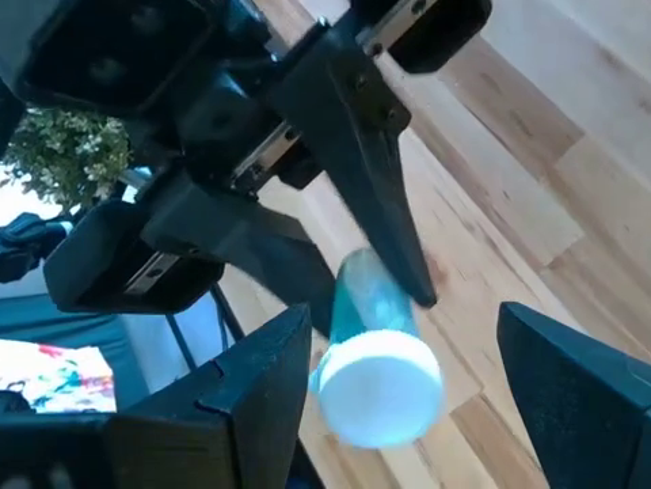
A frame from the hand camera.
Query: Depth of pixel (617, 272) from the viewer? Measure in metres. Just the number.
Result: 0.263
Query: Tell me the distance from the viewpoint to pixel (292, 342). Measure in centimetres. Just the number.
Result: 8.5
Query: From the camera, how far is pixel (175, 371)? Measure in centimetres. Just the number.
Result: 227.5
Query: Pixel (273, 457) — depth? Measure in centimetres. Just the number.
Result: 7.8
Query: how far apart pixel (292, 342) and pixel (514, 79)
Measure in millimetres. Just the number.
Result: 293
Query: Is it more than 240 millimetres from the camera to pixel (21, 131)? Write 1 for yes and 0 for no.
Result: 1
